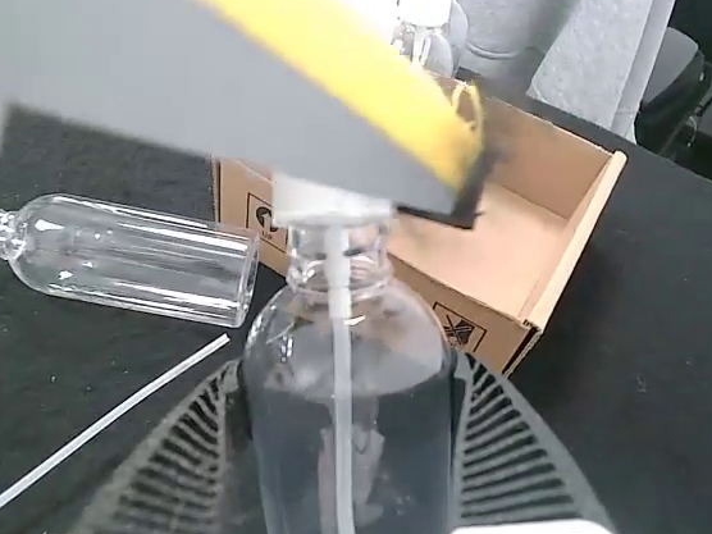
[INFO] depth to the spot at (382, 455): 11.6 centimeters.
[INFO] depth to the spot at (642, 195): 37.6 centimeters.
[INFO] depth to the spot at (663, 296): 31.5 centimeters.
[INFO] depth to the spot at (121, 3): 6.1 centimeters.
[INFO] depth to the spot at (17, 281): 24.4 centimeters.
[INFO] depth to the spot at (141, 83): 6.6 centimeters.
